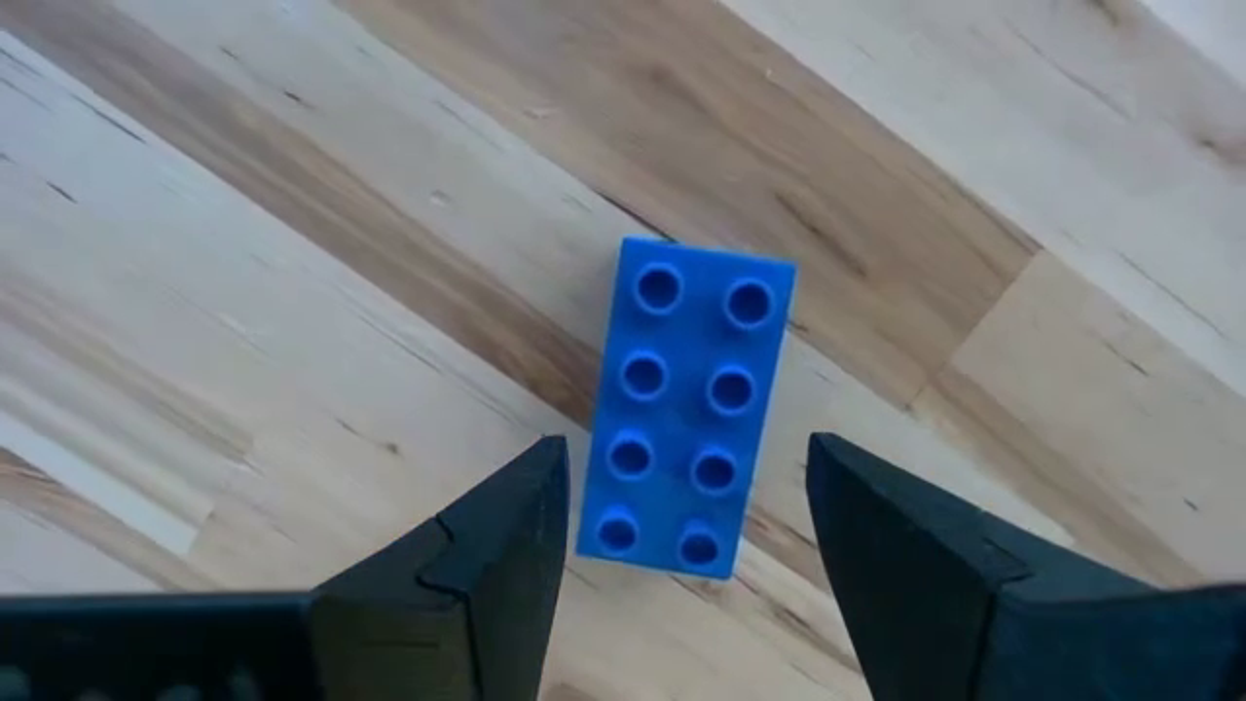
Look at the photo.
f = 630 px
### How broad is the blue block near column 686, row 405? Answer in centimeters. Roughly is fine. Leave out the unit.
3

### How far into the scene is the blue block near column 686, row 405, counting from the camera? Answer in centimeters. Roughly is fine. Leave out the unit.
12

